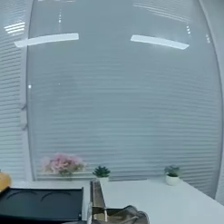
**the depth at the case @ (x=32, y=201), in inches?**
10.2in

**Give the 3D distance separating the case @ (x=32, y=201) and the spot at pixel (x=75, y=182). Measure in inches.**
13.0in

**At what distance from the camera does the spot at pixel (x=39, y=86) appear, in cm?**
62.7cm

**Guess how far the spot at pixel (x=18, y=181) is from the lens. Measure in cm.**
51.1cm

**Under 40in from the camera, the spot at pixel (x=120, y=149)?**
Yes

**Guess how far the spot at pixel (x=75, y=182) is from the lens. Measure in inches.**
22.4in

